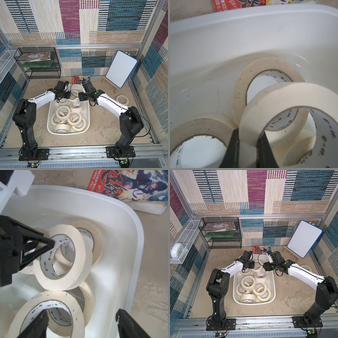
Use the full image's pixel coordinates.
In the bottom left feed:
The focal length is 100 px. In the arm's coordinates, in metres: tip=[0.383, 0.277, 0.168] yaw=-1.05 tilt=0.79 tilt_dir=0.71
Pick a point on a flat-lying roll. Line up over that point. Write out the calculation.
Flat-lying roll: pixel (49, 296)
Where the gripper would land: (93, 304)
Error right in the image ~ -0.073 m
Error up in the image ~ 0.013 m
Image right, in the arm's axes = (cos(yaw), sin(yaw)) = (cos(-1.05), sin(-1.05)) = (0.498, -0.867)
Image up, in the arm's axes = (-sin(yaw), cos(yaw)) = (0.867, 0.498)
Move = error right * image right + error up * image up = -0.073 * (0.498, -0.867) + 0.013 * (0.867, 0.498) = (-0.025, 0.070) m
New position = tip + move = (0.383, 0.277) + (-0.025, 0.070) = (0.358, 0.347) m
Distance to move = sqrt((-0.025)**2 + 0.070**2) = 0.074 m
Lined up before moving (within 0.02 m)? 0.074 >= 0.02, so no
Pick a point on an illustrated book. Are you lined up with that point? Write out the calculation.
Illustrated book: pixel (132, 185)
Where the gripper would land: (93, 304)
Error right in the image ~ 0.107 m
Error up in the image ~ 0.272 m
Image right, in the arm's axes = (cos(yaw), sin(yaw)) = (cos(-1.05), sin(-1.05)) = (0.498, -0.867)
Image up, in the arm's axes = (-sin(yaw), cos(yaw)) = (0.867, 0.498)
Move = error right * image right + error up * image up = 0.107 * (0.498, -0.867) + 0.272 * (0.867, 0.498) = (0.289, 0.043) m
New position = tip + move = (0.383, 0.277) + (0.289, 0.043) = (0.672, 0.320) m
Distance to move = sqrt(0.289**2 + 0.043**2) = 0.292 m
Lined up (within 0.02 m)? 0.292 >= 0.02, so no
